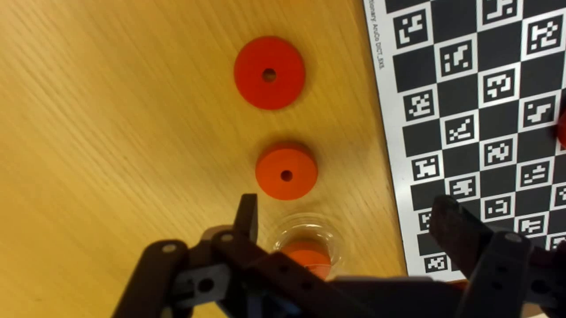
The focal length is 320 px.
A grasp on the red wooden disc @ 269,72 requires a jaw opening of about 0.04 metres.
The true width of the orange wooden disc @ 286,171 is 0.04 metres.
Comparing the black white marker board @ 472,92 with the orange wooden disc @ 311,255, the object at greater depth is the orange wooden disc.
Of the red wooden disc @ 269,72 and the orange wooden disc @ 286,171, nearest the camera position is the red wooden disc.
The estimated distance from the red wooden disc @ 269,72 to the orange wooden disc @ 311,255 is 0.12 metres.
